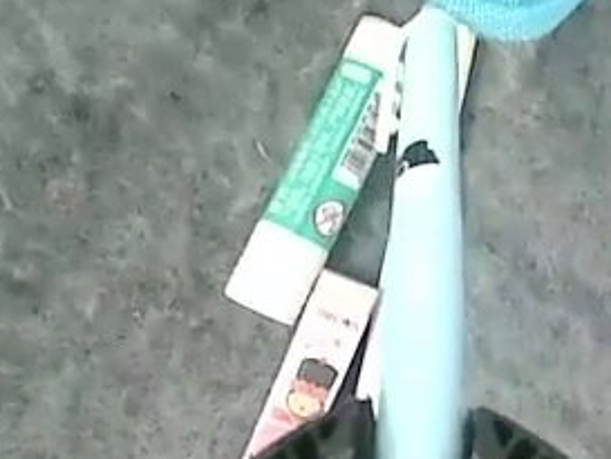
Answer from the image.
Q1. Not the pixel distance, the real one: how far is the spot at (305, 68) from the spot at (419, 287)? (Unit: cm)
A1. 14.2 centimetres

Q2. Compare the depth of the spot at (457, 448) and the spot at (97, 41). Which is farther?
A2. The spot at (97, 41)

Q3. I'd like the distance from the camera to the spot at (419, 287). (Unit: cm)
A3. 14.8 centimetres

